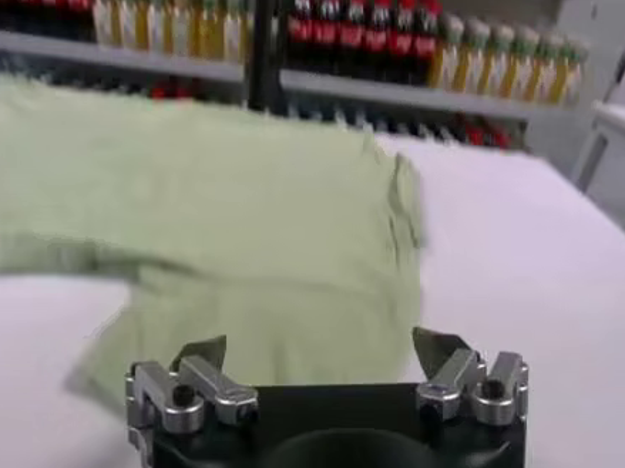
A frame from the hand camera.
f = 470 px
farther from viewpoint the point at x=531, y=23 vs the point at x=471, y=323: the point at x=531, y=23
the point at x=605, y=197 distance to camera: 7.2 ft
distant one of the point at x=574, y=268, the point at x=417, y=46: the point at x=417, y=46
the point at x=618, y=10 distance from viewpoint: 4.0 ft
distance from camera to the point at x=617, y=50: 3.9 ft
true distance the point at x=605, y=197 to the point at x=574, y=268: 6.8 ft
